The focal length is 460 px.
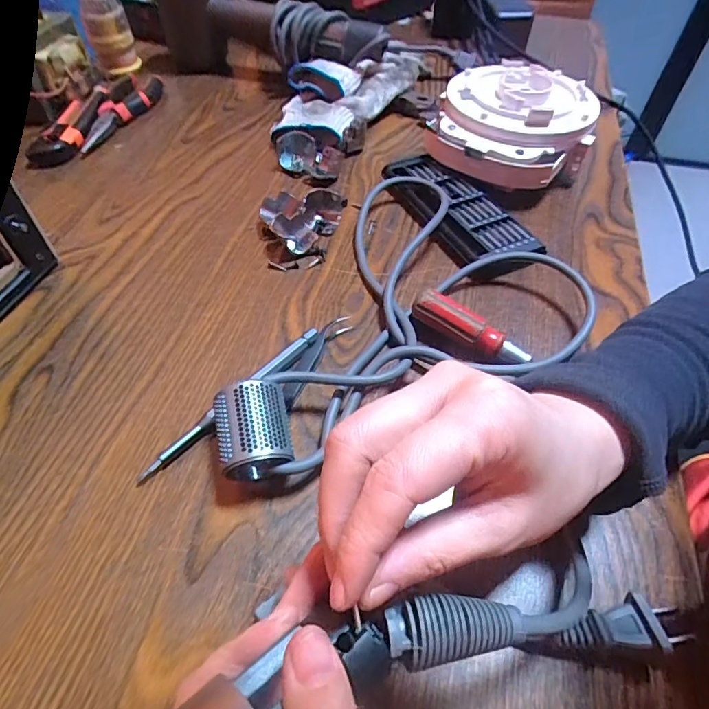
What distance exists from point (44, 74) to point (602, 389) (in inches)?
22.76

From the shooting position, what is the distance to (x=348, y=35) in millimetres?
500

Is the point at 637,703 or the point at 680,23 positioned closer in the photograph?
the point at 637,703

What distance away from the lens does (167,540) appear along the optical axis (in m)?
0.24

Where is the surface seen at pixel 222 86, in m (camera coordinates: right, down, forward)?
(-0.156, -0.318, 0.549)

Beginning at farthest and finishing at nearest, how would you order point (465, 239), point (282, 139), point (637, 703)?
point (282, 139) → point (465, 239) → point (637, 703)

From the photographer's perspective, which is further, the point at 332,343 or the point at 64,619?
the point at 332,343

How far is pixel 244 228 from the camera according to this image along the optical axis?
0.40 meters

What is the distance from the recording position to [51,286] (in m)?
0.35

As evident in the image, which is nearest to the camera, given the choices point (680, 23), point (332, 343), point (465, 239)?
point (332, 343)

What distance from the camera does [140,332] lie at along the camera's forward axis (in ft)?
1.05

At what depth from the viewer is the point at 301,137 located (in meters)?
0.44

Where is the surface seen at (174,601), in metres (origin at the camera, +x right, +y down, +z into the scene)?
(-0.086, 0.118, 0.220)

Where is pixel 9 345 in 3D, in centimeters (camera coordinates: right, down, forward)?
(-23.3, -0.6, 31.2)

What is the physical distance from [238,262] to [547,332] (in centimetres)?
24.2

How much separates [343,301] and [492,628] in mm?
239

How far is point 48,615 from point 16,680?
25 mm

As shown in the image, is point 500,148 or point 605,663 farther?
point 500,148

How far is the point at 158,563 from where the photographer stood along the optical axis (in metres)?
0.23

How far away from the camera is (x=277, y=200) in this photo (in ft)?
1.27

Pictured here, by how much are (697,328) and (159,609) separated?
0.998 feet

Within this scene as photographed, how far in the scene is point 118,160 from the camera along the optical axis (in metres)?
0.46

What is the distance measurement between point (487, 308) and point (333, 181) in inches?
7.93
